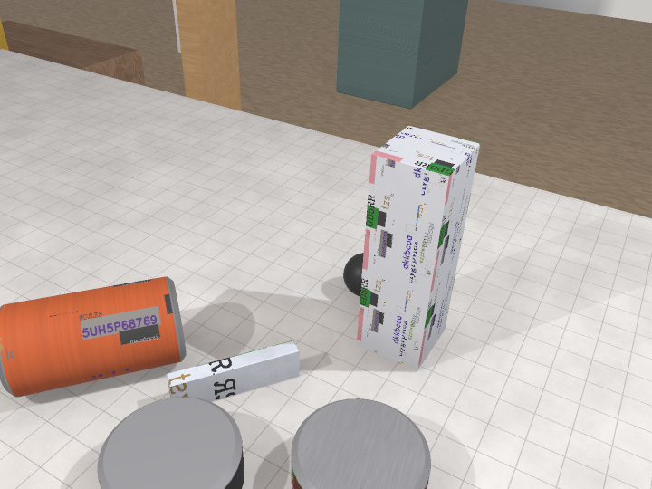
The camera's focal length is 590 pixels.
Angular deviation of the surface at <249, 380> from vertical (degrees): 0°
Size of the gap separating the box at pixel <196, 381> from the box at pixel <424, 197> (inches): 2.2 inches
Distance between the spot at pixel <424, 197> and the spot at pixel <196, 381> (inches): 7.9 inches
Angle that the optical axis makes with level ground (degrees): 34°
